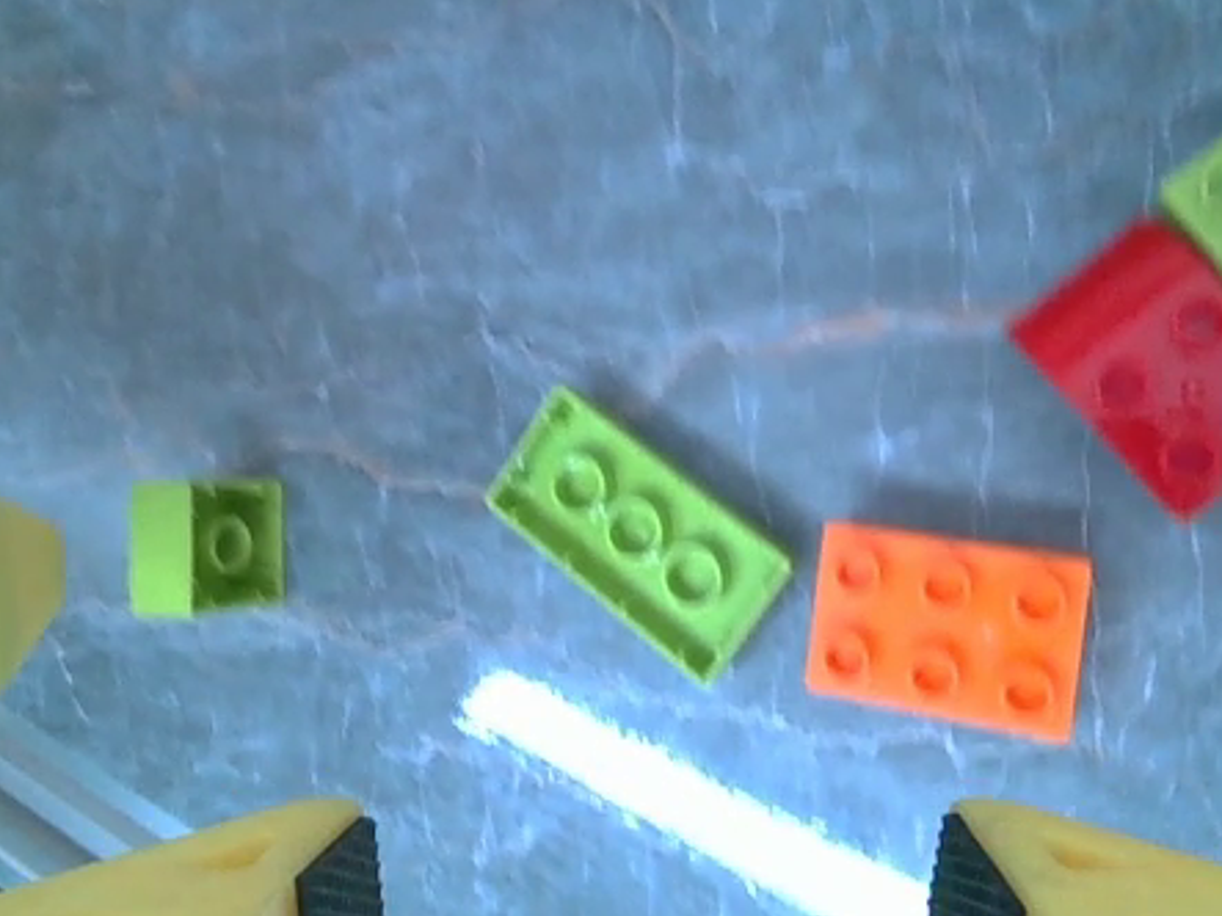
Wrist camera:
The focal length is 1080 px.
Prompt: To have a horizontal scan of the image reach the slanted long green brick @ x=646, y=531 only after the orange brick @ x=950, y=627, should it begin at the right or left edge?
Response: right

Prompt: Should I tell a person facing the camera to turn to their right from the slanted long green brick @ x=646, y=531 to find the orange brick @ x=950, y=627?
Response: no

